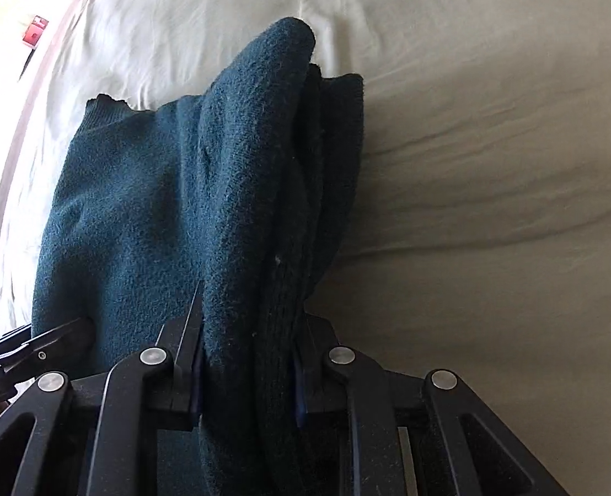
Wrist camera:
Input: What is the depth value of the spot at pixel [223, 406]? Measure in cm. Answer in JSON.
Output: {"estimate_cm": 7.7}
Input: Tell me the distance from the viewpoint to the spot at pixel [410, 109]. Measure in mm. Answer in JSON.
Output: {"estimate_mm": 144}
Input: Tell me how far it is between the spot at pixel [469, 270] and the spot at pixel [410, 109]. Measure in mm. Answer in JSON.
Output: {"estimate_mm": 76}
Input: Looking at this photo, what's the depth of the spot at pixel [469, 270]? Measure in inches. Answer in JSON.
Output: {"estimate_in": 4.9}
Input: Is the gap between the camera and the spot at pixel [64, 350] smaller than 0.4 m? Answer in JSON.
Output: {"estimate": true}
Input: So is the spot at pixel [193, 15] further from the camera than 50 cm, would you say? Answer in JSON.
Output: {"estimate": false}
